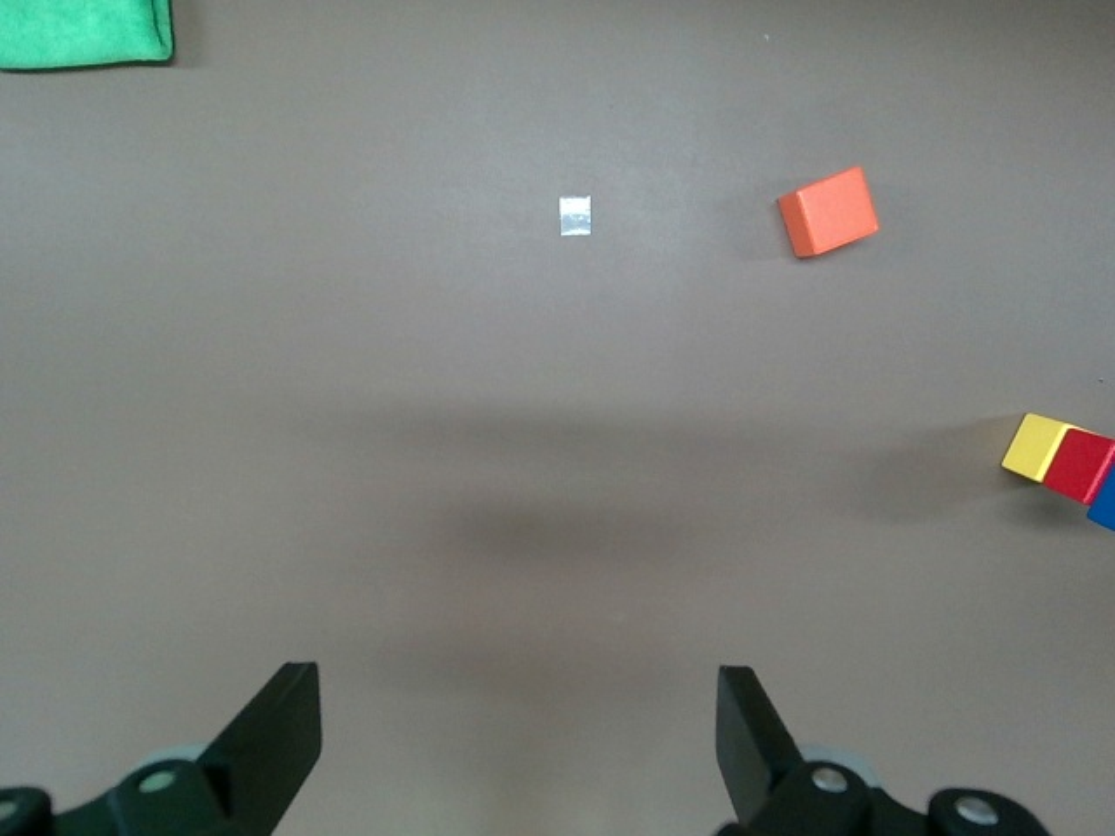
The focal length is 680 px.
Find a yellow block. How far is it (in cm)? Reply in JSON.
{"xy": [1039, 434], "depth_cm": 54.3}
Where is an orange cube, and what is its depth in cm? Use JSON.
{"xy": [830, 213], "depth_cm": 49.1}
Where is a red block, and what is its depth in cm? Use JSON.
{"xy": [1086, 453], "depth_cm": 49.3}
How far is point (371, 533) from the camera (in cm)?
59.9
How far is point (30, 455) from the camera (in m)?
0.59
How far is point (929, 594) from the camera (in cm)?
59.5
